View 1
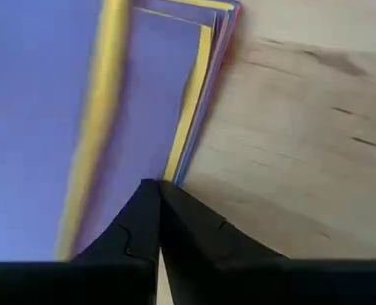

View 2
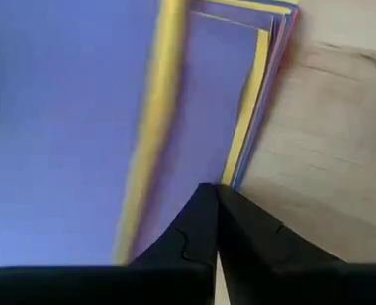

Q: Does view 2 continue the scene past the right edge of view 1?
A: no
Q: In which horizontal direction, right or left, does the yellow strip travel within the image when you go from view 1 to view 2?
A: right
